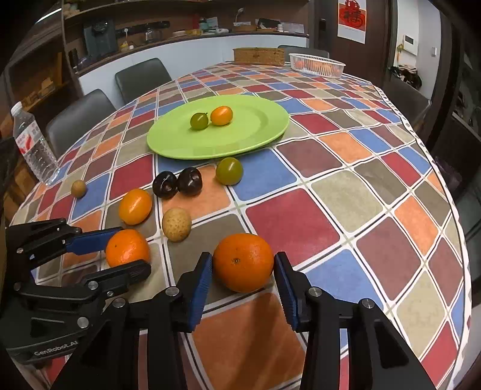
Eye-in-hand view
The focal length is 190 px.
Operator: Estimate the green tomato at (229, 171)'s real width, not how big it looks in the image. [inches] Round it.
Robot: 1 in.
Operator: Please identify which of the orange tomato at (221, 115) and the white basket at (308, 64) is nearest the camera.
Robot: The orange tomato.
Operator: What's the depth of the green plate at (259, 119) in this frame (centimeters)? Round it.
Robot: 27 cm.
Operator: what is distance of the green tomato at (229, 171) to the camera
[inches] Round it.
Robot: 7 in.
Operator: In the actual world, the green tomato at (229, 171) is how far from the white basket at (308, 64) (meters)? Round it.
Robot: 0.74 m.
